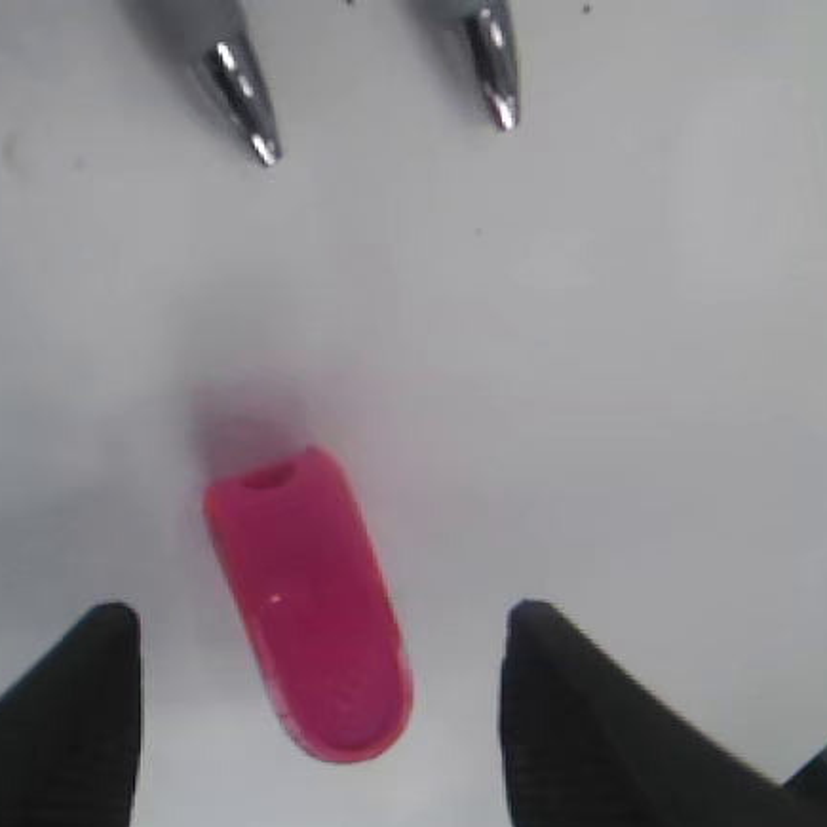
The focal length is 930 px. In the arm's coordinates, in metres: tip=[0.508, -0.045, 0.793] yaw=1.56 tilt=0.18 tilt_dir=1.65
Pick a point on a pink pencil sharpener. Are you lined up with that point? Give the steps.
Pink pencil sharpener: pixel (310, 599)
Going straight down, the gripper lands at: (325, 671)
Gap right in the picture ≈ -0.002 m
Gap up in the picture ≈ 0.011 m
Picture right, in the arm's axes = (cos(yaw), sin(yaw)) = (cos(1.56), sin(1.56)) = (0.011, 1.000)
Picture up, in the arm's axes = (-sin(yaw), cos(yaw)) = (-1.000, 0.011)
Move = gap right * picture right + gap up * picture up = -0.002 * (0.011, 1.000) + 0.011 * (-1.000, 0.011) = (-0.011, -0.002) m
New position = tip + move = (0.508, -0.045) + (-0.011, -0.002) = (0.497, -0.047) m
Length of the move = sqrt((-0.011)^2 + (-0.002)^2) = 0.011 m
Lined up (within 0.02 m)? 0.011 < 0.02, so yes
